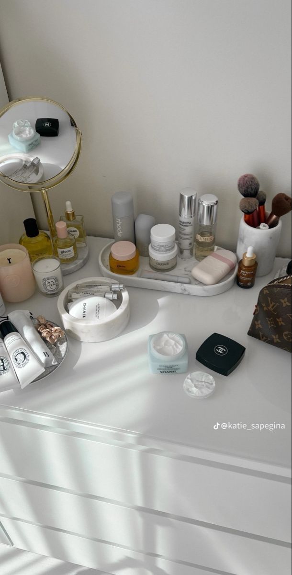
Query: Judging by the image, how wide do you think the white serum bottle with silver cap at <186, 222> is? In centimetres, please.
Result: 3.2 centimetres
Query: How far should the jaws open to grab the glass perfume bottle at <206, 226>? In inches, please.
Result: 1.4 inches
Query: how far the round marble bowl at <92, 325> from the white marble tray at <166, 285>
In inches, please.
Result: 7.5 inches
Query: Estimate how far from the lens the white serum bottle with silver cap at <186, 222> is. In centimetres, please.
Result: 139.1 centimetres
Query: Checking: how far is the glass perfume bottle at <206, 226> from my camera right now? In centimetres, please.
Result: 138.7 centimetres
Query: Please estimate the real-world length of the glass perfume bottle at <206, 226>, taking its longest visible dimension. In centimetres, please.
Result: 13.3 centimetres
